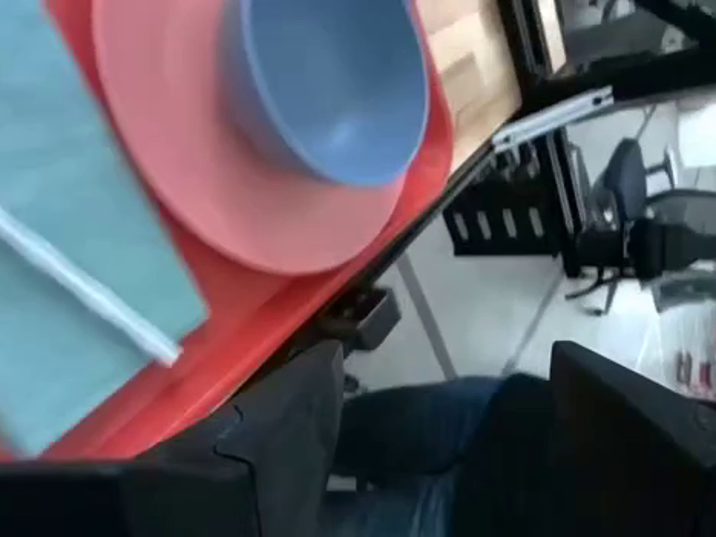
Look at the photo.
What lateral and vertical jog brings the TCP onto the line toward the teal napkin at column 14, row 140?
=> 7.6 inches left and 1.5 inches up to line up with the teal napkin.
In image terms, is the red tray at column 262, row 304 left of the end effector? True or false?
=> true
With 10 inches more along my pointing direction, would I still be short of the teal napkin? True or false?
=> false
Along the gripper's pointing direction, would the red tray lie beyond a 10 inches advance? True or false?
=> false
